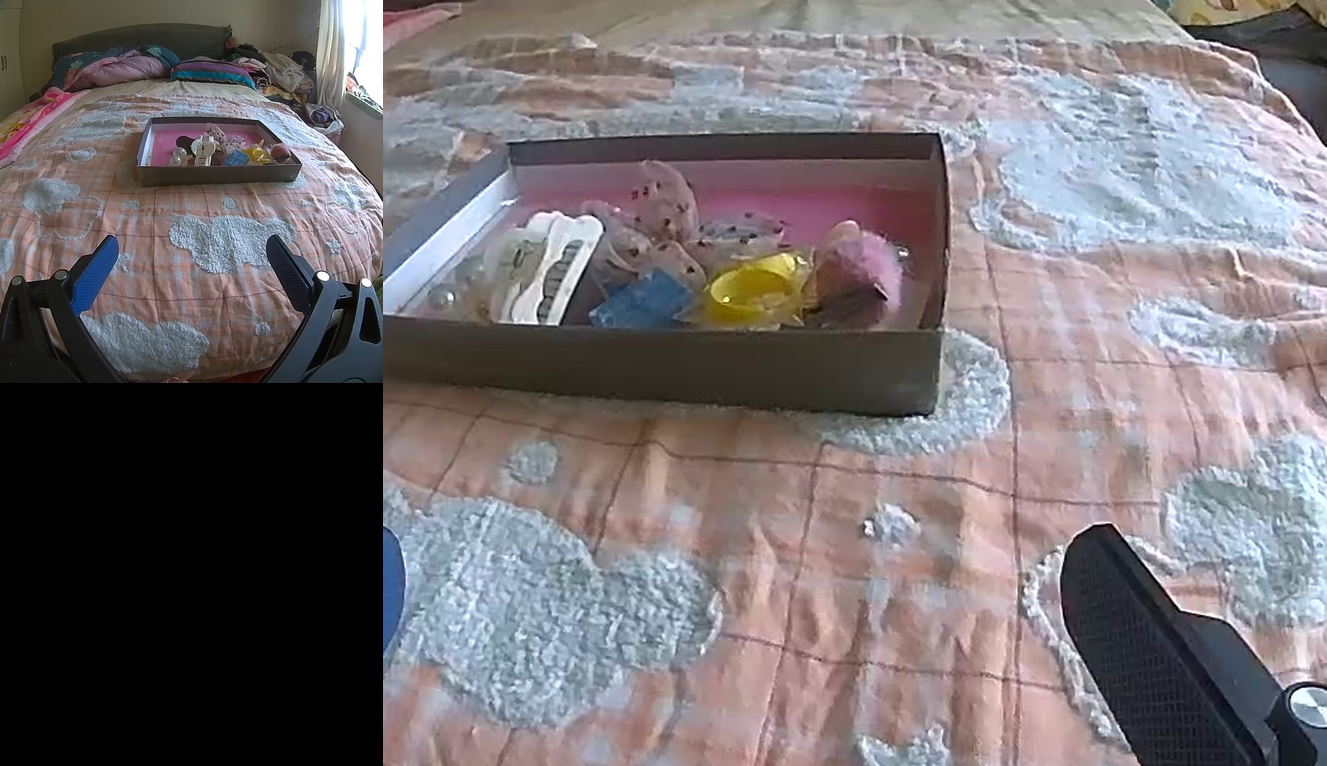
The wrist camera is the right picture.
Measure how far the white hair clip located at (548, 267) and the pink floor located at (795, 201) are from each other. 7.3 inches
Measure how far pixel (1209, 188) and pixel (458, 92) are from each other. 27.5 inches
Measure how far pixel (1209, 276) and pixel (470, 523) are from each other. 15.2 inches
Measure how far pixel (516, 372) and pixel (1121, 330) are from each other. 11.1 inches
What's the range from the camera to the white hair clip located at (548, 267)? 13.8 inches
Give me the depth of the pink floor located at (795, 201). 19.4 inches
